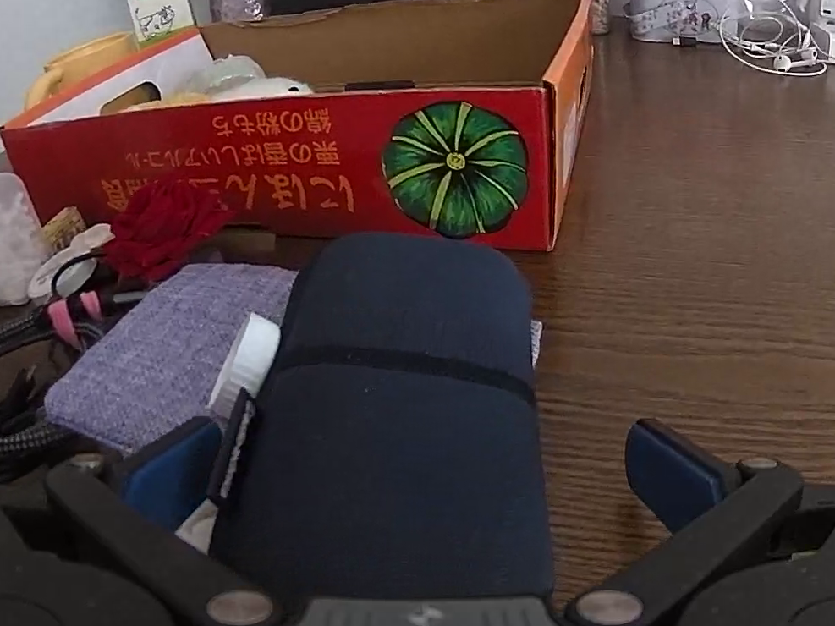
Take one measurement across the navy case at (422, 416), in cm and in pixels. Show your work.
Real span ≈ 6.8 cm
Endpoints: (254, 416), (539, 416)
Apparent span = 539 − 254 = 285 px
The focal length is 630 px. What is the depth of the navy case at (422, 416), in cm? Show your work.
Distance from the camera = focal length × real span ÷ apparent span = 630 × 6.8 ÷ 285 = 15.0 cm
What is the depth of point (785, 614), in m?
0.05
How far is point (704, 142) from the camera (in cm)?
33.2
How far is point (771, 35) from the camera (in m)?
0.50
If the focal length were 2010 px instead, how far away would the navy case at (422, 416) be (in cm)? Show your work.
Distance from the camera = focal length × real span ÷ apparent span = 2010 × 6.8 ÷ 285 = 48.0 cm
